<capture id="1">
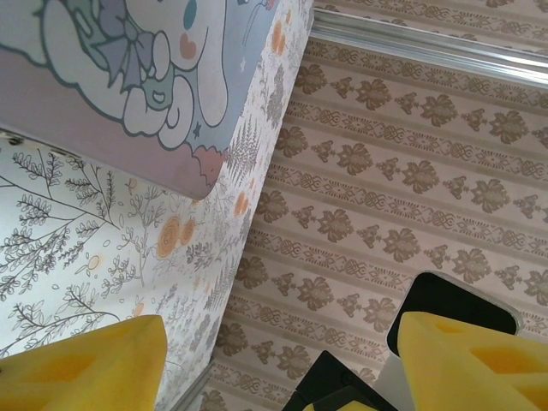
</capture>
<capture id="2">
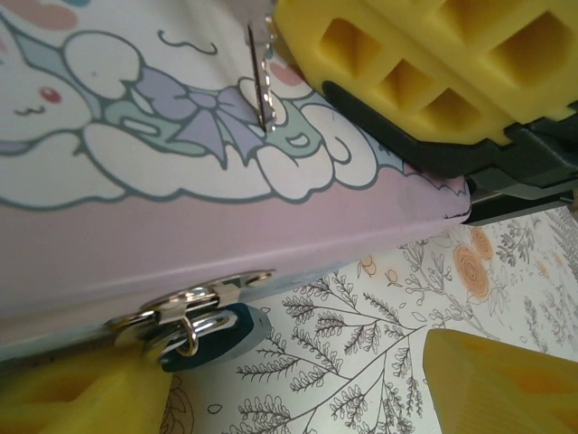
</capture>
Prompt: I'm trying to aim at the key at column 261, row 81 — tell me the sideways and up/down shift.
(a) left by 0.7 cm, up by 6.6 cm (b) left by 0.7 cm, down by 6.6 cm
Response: a

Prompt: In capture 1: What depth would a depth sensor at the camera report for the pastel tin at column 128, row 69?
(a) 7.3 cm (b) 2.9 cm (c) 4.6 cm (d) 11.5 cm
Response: a

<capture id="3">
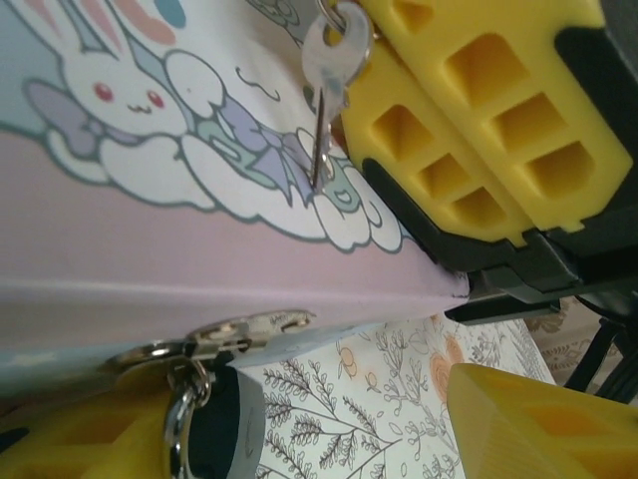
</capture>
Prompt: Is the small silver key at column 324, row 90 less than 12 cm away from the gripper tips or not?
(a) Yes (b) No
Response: a

